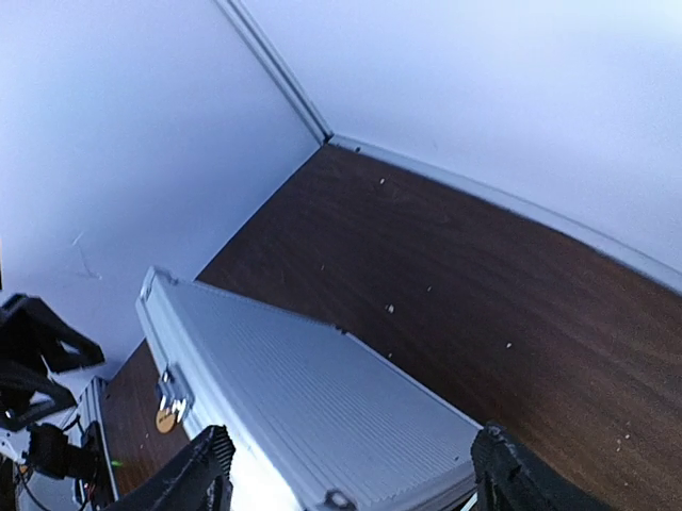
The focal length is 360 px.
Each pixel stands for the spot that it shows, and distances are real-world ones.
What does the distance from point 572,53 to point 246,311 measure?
302 mm

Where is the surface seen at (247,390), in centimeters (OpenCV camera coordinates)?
(-4.3, 6.0, 14.6)

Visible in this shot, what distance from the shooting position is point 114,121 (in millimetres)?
477

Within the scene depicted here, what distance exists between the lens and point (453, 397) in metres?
0.31

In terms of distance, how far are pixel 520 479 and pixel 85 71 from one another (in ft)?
2.14

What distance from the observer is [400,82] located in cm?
40.2

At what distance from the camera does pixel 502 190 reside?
421 millimetres

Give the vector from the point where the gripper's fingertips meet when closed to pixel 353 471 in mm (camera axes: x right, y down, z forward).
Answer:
(1, 29, 29)

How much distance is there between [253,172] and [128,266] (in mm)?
301

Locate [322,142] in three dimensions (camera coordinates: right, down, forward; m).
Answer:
(-0.049, -0.227, 0.716)

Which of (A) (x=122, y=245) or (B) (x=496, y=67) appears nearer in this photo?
(B) (x=496, y=67)

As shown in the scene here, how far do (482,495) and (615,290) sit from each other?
30.0cm

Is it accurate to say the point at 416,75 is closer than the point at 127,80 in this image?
Yes

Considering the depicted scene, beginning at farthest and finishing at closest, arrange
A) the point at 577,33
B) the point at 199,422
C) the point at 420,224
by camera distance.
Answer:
the point at 420,224, the point at 577,33, the point at 199,422

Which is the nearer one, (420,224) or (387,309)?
(387,309)

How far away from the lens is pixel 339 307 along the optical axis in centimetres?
43.4

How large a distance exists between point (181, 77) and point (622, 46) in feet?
1.96

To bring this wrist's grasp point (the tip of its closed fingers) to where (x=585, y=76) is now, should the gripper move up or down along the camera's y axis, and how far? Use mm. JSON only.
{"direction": "up", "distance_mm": 187}

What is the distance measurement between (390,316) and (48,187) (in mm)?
566

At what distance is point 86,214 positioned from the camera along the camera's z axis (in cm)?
50.6

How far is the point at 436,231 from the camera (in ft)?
1.41

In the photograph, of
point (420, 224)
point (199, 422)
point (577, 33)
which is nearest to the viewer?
point (199, 422)

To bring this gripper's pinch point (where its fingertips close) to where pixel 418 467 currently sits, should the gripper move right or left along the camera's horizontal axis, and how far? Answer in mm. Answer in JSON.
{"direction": "right", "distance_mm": 31}

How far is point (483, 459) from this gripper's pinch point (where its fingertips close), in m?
0.04

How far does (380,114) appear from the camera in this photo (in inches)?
19.94

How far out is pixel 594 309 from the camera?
283 mm

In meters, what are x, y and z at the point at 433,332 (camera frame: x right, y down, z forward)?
(0.089, 0.081, 0.357)
